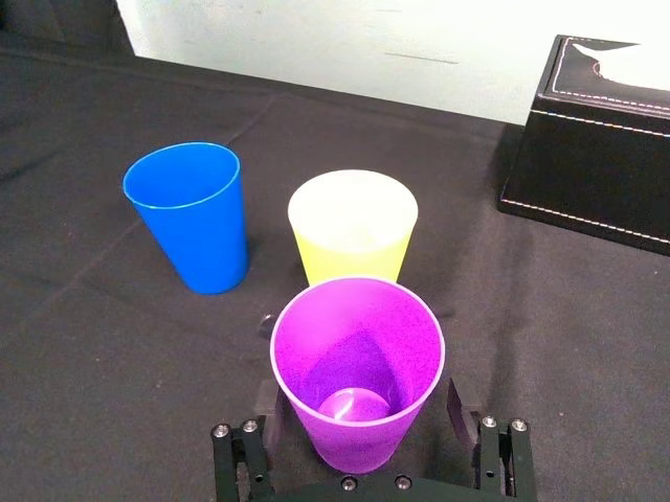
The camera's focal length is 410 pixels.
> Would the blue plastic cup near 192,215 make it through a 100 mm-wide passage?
yes
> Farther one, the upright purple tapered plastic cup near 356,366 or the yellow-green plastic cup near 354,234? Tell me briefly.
The yellow-green plastic cup is the farther one.
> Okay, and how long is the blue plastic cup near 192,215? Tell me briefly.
It's 92 mm long.
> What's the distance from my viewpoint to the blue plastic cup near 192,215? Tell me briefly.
It's about 217 mm away.
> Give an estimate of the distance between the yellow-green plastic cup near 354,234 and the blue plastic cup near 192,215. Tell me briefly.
Somewhere around 92 mm.
